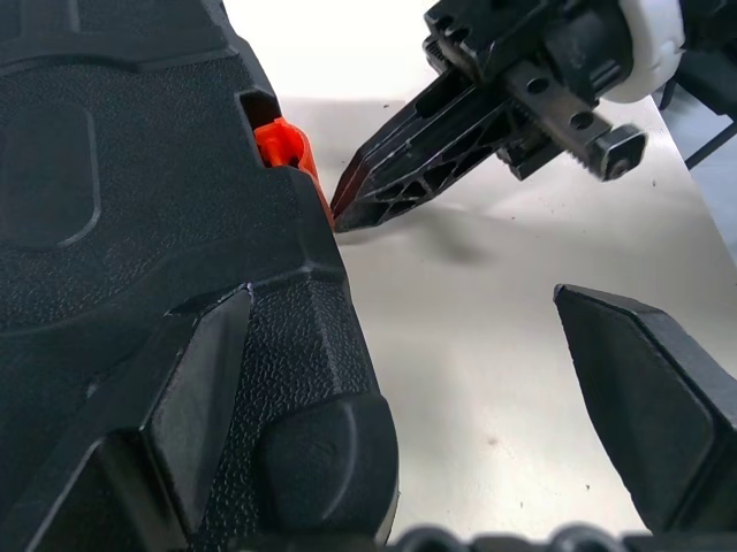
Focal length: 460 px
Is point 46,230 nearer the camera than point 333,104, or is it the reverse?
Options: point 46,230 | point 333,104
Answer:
point 46,230
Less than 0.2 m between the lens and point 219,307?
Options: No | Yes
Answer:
Yes
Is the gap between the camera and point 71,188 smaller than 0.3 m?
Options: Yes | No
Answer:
Yes
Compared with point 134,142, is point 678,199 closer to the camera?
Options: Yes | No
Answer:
No
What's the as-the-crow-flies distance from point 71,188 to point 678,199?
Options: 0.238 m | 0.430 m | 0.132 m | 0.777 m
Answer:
0.238 m
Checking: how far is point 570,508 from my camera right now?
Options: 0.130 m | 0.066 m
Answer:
0.130 m
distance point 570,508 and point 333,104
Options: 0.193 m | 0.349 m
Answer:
0.193 m
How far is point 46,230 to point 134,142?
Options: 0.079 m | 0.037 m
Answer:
0.037 m
